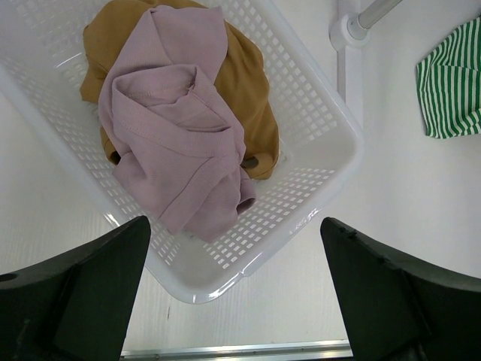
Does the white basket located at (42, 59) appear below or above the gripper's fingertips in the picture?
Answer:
above
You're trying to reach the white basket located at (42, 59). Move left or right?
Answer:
left
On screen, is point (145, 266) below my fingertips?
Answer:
yes
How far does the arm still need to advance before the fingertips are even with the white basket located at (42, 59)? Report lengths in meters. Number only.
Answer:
0.227
